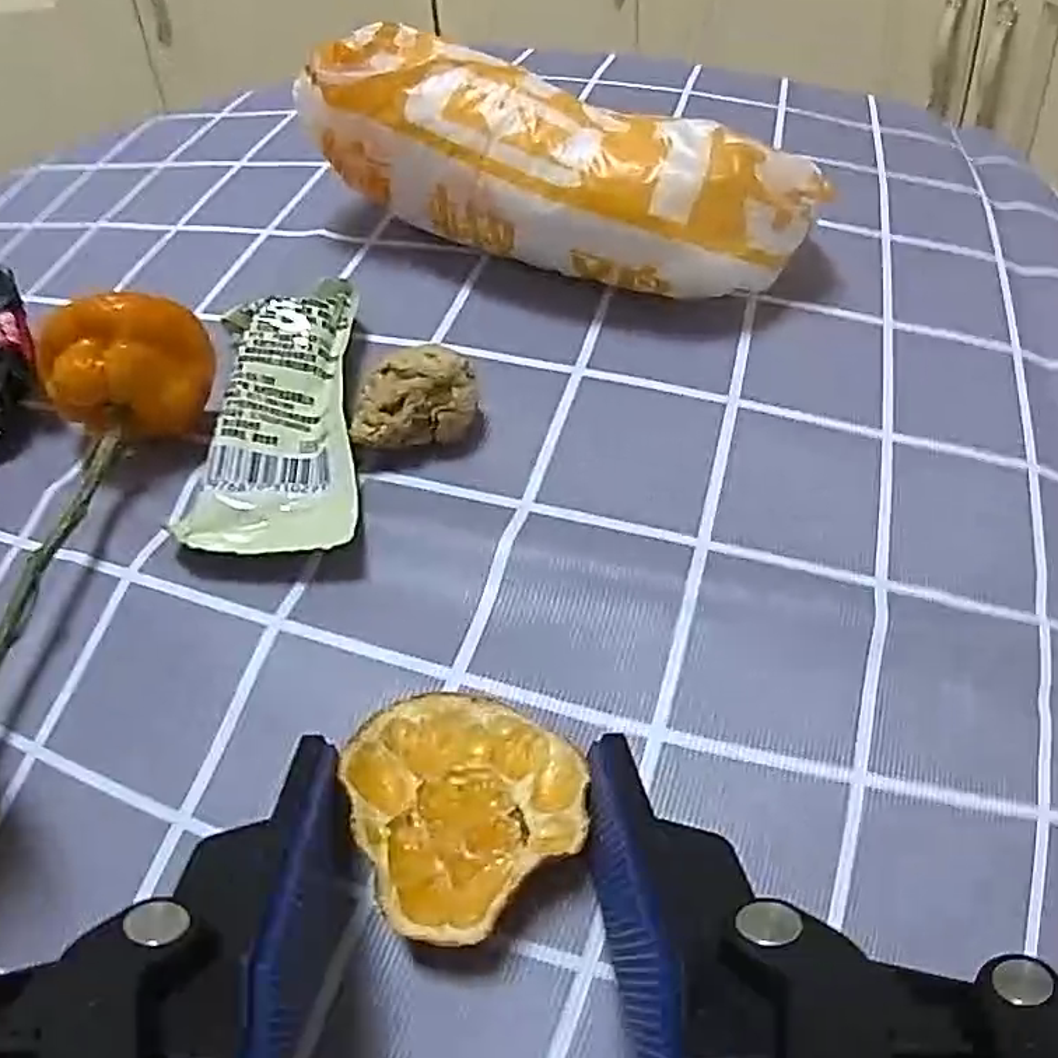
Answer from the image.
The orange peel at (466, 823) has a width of 3.2 centimeters.
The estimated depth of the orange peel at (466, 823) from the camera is 11.4 centimeters.
